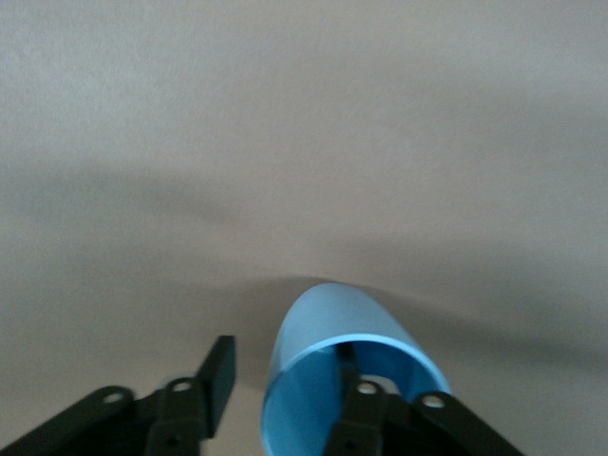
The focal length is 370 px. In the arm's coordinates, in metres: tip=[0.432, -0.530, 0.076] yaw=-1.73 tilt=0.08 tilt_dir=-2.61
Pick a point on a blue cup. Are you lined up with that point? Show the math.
Blue cup: at (332, 313)
Going straight down, the gripper lands at: (284, 329)
Error right in the picture ≈ 0.024 m
Error up in the picture ≈ 0.023 m
Picture right, in the arm's axes = (cos(yaw), sin(yaw)) = (cos(-1.73), sin(-1.73)) = (-0.159, -0.987)
Picture up, in the arm's axes = (-sin(yaw), cos(yaw)) = (0.987, -0.159)
Move = error right × picture right + error up × picture up = 0.024 × (-0.159, -0.987) + 0.023 × (0.987, -0.159) = (0.019, -0.027) m
New position = tip + move = (0.432, -0.530) + (0.019, -0.027) = (0.451, -0.557) m
Length of the move = √(0.019² + (-0.027)²) = 0.033 m
Lined up (within 0.02 m)? 0.033 ≥ 0.02, so no
